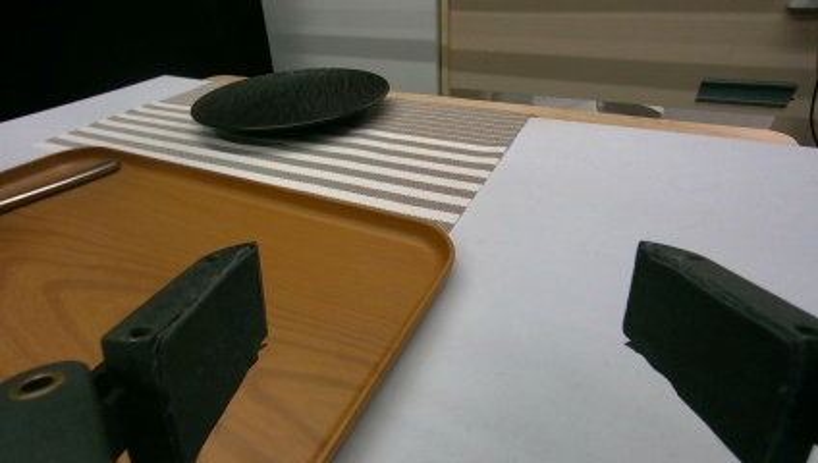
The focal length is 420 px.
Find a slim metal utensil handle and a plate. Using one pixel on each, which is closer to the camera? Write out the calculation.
Slim metal utensil handle: pixel (109, 166), depth ≈ 35.0 cm
Plate: pixel (299, 99), depth ≈ 47.8 cm
Comparison: 35.0 < 47.8
Closer: slim metal utensil handle
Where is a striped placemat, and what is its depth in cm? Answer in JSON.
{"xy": [408, 163], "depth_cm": 34.6}
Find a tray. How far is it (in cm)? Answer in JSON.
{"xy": [101, 242], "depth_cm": 26.5}
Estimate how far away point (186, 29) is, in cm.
123.0
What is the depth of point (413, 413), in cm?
16.2
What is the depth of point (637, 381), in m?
0.17
